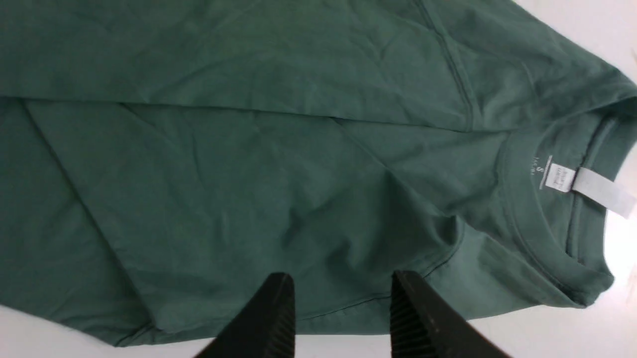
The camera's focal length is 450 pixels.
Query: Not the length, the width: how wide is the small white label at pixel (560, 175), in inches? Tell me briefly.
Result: Around 0.8 inches across.
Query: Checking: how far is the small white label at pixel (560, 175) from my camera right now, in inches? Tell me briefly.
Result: It's roughly 14.6 inches from the lens.
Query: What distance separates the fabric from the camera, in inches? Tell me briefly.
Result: Around 13.9 inches.
